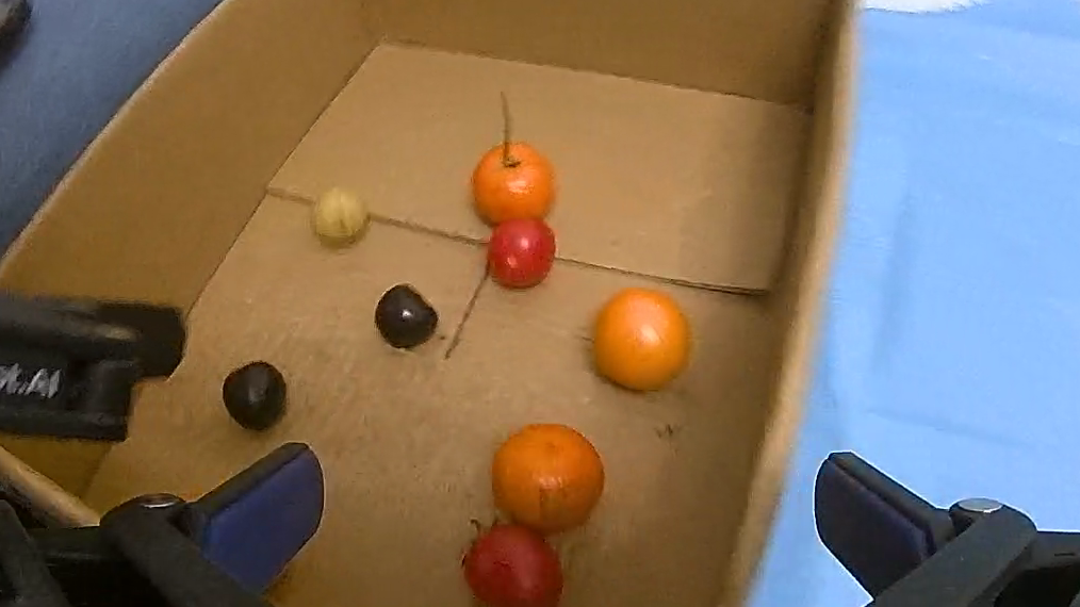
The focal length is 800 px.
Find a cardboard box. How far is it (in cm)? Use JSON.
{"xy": [674, 66], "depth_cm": 41.6}
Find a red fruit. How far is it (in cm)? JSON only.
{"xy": [514, 576], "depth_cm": 24.7}
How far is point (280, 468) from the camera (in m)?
0.12
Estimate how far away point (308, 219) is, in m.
0.39
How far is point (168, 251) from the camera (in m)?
0.34
